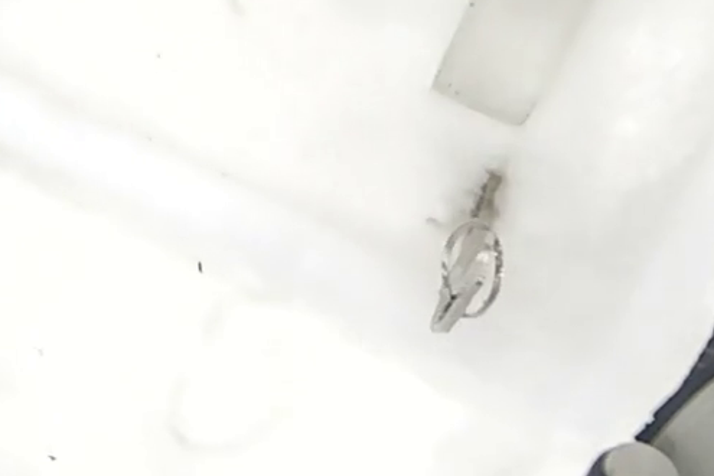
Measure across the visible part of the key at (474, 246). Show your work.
True size ≈ 3.4 cm
Edges: (463, 319), (487, 173)
Apparent size = √((487 − 463)² + (319 − 173)²) = 148 px
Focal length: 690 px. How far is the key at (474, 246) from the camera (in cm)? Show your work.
Depth = focal length × true size ÷ apparent size = 690 × 3.4 ÷ 148 = 15.9 cm
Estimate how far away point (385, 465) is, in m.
0.234
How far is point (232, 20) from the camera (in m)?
0.162
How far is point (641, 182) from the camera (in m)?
0.144
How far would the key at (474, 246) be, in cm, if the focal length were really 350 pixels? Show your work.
Depth = focal length × true size ÷ apparent size = 350 × 3.4 ÷ 148 = 8.0 cm
